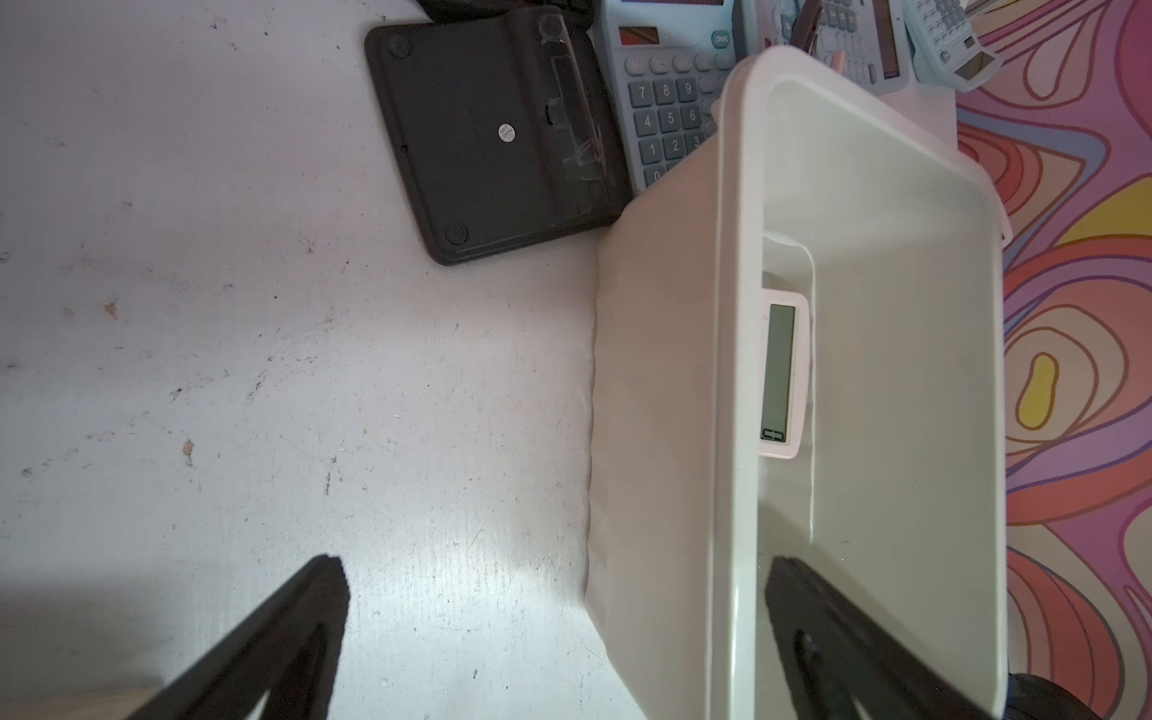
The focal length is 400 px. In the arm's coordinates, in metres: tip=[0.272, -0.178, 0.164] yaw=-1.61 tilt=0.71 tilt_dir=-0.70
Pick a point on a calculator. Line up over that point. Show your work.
Calculator: pixel (666, 51)
Spot straight below the gripper: (453, 467)
Offset right in the picture ≈ 0.131 m
Offset up in the picture ≈ 0.258 m
Picture right, in the arm's axes = (cos(yaw), sin(yaw)) = (cos(-1.61), sin(-1.61)) = (-0.039, -0.999)
Picture up, in the arm's axes = (-sin(yaw), cos(yaw)) = (0.999, -0.039)
Move = offset right × picture right + offset up × picture up = 0.131 × (-0.039, -0.999) + 0.258 × (0.999, -0.039) = (0.253, -0.141) m
Goal = tip + move = (0.272, -0.178) + (0.253, -0.141) = (0.525, -0.319) m
Length of the move = √(0.253² + (-0.141)²) = 0.290 m
Lined up to begin with (within 0.02 m)? 0.290 ≥ 0.02, so no
